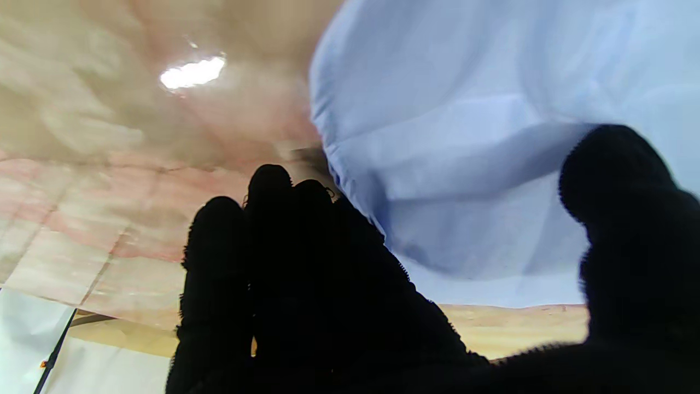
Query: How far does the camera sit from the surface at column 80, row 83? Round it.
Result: Somewhere near 10 cm.
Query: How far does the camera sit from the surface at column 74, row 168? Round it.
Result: Somewhere near 14 cm.
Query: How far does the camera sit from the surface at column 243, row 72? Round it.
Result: Somewhere near 9 cm.
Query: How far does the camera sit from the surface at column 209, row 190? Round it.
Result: Somewhere near 15 cm.
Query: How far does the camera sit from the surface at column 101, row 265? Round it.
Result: Somewhere near 24 cm.
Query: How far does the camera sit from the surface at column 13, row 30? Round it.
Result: Somewhere near 9 cm.
